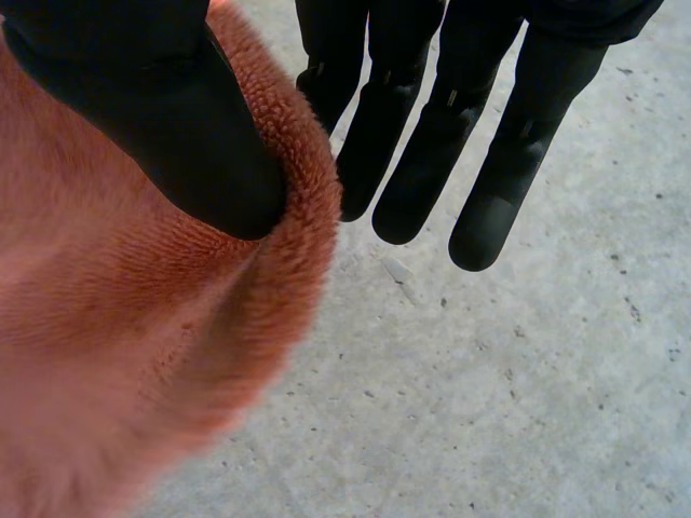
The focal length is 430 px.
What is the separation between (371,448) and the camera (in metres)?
0.503

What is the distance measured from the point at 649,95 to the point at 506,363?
498 millimetres

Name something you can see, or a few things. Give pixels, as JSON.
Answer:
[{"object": "orange towel", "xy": [130, 356]}]

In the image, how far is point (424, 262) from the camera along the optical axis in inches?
22.28

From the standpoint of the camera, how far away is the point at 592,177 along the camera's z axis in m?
0.622

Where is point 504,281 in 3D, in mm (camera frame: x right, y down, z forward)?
(218, 34, 568)

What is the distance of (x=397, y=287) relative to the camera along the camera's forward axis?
0.555 meters

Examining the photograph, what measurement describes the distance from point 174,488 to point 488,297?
0.443 meters

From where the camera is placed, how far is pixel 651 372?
543 millimetres

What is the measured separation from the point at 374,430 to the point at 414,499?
88 mm

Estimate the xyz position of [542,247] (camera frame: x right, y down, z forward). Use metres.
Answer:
(0.277, -0.011, 0.585)

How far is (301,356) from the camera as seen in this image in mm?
524

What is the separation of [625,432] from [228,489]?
0.485 metres

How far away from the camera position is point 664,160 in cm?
64.0

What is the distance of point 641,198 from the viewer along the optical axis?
2.034 ft
